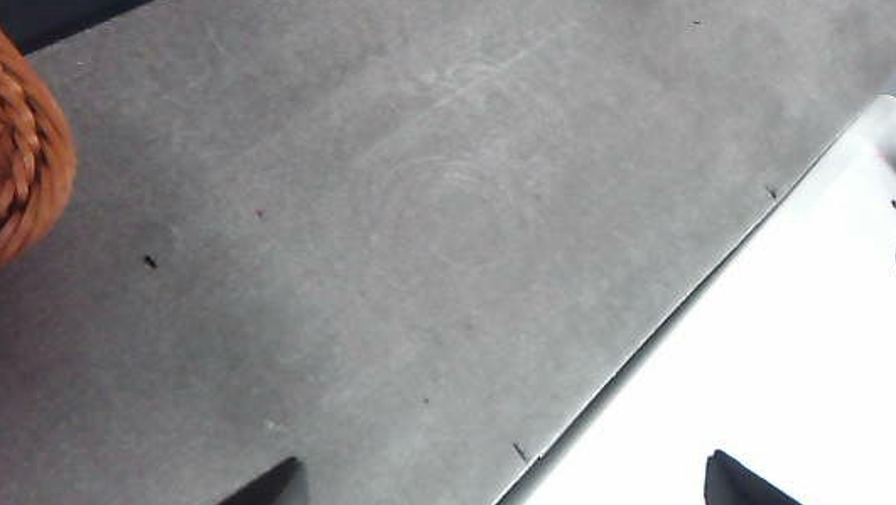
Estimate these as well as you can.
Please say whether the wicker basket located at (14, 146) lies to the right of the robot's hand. No
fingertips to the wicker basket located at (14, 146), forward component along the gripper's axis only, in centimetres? 10.4 centimetres
